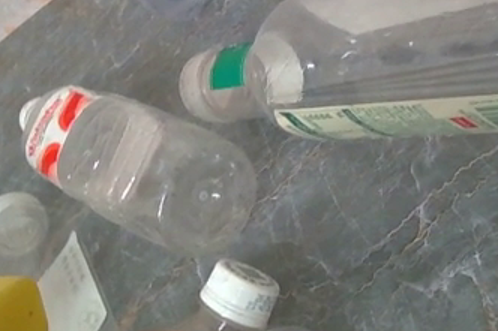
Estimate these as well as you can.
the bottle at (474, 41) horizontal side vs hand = Right.
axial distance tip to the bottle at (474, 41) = 10.7 cm.
